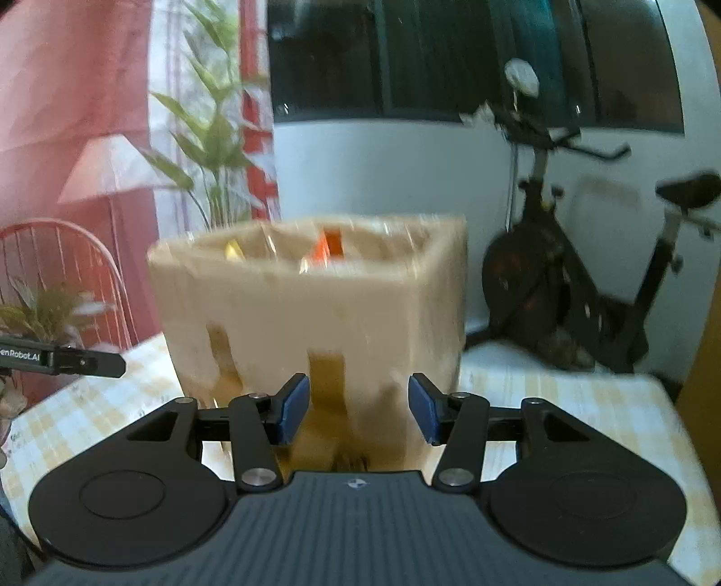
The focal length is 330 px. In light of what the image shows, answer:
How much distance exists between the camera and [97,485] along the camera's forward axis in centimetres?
4.1

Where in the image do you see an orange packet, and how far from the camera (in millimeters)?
(331,246), 315 millimeters

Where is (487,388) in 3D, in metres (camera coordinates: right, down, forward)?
(0.174, 0.121, 0.413)

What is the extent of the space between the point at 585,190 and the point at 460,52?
94.9cm

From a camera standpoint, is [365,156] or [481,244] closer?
[365,156]

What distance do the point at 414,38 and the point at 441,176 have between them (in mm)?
745

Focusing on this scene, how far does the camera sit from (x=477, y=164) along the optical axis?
1.400 meters

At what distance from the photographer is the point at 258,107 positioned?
30.64 inches

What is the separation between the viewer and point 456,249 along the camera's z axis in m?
0.261

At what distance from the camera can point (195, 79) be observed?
0.596m

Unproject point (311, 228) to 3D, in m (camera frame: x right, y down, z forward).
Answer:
(-0.059, -0.089, 0.428)

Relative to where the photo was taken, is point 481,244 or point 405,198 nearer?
point 405,198

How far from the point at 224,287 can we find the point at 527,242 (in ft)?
3.951

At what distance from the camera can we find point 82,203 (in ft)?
1.482

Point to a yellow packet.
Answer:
[233,249]

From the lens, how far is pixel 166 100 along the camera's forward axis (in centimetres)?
55.2

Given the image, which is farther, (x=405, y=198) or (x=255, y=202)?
(x=405, y=198)

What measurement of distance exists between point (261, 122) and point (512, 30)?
1.575m

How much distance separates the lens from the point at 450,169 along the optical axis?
53.78 inches
